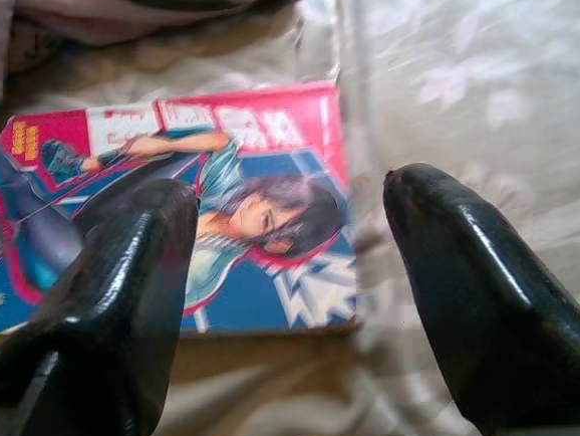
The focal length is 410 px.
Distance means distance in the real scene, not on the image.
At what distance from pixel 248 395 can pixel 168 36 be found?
0.259m

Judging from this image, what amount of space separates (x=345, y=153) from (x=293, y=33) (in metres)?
0.122

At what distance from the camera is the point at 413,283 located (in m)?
0.093

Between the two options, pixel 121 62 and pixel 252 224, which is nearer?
pixel 252 224

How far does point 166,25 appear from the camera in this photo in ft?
0.969

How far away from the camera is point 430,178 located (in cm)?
8.4

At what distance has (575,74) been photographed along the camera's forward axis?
0.746 feet

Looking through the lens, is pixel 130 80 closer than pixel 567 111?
No

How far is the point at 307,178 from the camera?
19.9cm

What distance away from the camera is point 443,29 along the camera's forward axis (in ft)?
0.878

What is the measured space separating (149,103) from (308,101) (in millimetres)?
100

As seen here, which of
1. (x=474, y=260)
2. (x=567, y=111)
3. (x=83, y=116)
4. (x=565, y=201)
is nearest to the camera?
(x=474, y=260)

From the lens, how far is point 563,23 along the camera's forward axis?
25.6 cm

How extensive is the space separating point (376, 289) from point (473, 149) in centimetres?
9.5

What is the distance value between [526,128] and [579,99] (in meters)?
0.038

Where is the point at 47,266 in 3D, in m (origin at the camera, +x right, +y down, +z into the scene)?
(-0.113, 0.023, 0.184)

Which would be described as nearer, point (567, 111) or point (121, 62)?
point (567, 111)

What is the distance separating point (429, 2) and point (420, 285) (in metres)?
0.273

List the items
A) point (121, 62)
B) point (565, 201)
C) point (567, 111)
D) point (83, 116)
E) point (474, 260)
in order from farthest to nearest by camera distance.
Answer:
point (121, 62), point (83, 116), point (567, 111), point (565, 201), point (474, 260)

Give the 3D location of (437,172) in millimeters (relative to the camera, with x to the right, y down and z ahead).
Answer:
(32, -10, 87)

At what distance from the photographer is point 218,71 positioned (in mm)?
266

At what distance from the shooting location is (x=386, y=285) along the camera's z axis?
0.166 m

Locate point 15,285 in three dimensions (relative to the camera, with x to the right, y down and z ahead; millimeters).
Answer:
(-125, 31, 180)
